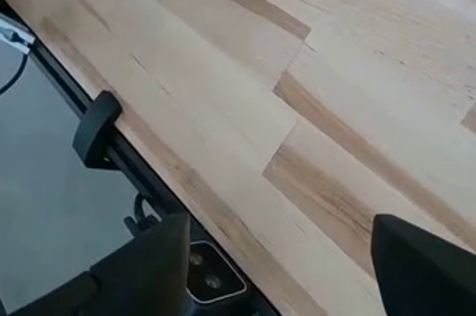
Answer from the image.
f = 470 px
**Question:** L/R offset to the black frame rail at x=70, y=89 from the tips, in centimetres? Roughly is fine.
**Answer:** 16 cm left, more or less.

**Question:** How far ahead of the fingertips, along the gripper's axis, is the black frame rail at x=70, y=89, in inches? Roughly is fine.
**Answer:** Roughly 12 in.

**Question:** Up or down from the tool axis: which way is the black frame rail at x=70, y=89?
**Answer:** Shift down.

